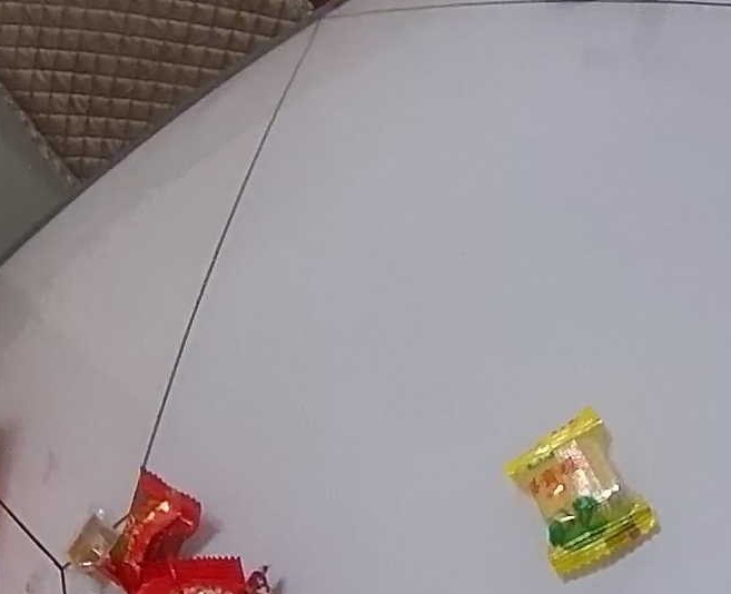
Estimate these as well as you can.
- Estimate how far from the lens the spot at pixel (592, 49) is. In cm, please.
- 39.6 cm
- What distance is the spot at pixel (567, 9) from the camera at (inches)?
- 17.2 in
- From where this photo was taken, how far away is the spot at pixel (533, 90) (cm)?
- 39.4 cm
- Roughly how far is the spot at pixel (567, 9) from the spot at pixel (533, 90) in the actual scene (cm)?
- 7.9 cm
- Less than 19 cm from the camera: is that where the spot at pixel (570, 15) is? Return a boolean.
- False
